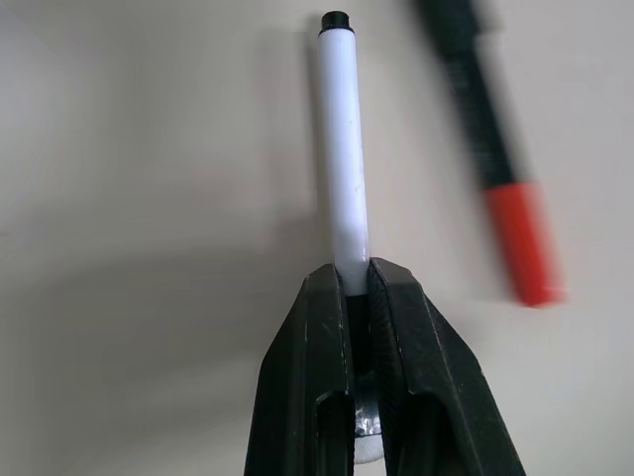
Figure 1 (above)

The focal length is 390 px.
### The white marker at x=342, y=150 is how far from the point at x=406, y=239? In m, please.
0.03 m

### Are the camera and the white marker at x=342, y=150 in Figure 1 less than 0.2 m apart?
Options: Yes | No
Yes

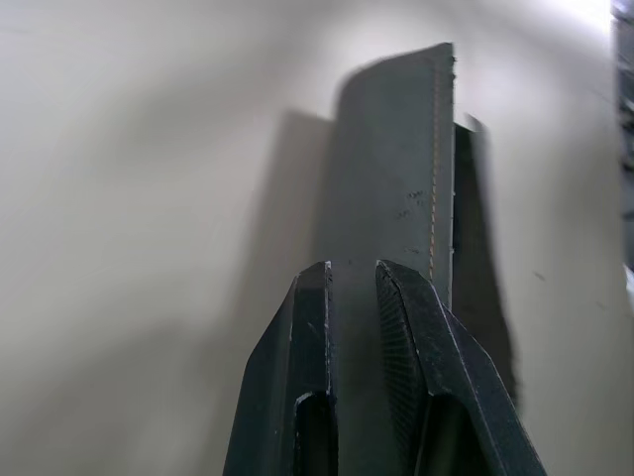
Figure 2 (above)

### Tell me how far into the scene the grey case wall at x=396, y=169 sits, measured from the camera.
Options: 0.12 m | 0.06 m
0.12 m

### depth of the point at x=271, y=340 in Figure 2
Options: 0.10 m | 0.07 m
0.07 m

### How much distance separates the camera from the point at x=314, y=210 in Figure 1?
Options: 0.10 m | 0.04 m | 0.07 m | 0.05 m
0.10 m

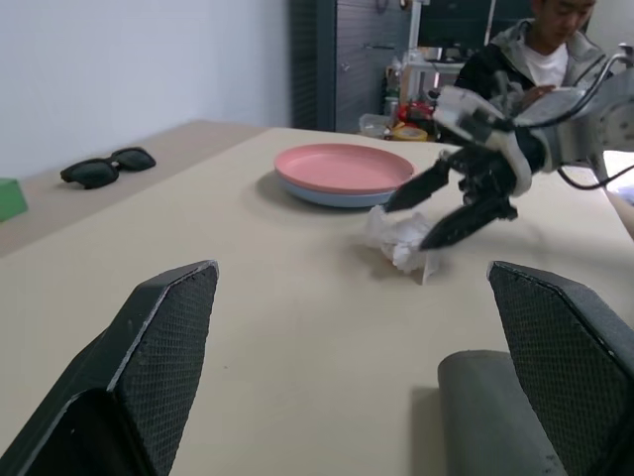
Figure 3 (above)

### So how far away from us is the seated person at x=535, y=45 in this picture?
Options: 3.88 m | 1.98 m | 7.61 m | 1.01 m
1.01 m

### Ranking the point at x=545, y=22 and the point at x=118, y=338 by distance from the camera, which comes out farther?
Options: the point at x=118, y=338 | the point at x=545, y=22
the point at x=545, y=22

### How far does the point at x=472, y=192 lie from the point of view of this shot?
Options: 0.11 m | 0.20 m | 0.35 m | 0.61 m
0.35 m

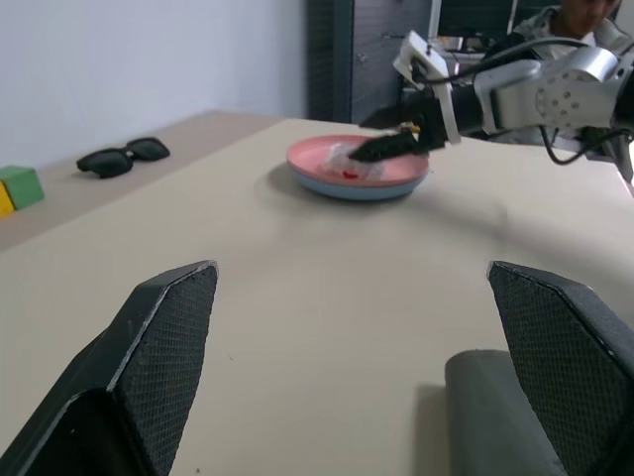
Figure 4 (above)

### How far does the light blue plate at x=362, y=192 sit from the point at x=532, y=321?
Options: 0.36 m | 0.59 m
0.36 m

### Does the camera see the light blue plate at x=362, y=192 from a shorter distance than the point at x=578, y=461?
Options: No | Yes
No

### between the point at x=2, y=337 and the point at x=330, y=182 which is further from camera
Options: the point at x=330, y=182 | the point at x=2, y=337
the point at x=330, y=182

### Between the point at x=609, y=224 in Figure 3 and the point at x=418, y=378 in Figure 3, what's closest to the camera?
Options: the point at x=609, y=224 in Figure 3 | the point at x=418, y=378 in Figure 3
the point at x=418, y=378 in Figure 3

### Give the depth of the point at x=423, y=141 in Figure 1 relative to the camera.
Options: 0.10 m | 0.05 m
0.10 m

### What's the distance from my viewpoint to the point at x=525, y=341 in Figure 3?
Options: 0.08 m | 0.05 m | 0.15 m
0.08 m

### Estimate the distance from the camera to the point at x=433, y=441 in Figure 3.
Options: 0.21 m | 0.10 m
0.21 m

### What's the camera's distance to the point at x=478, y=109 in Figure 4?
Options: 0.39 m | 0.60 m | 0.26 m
0.39 m

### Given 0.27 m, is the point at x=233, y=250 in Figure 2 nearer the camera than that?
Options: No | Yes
Yes

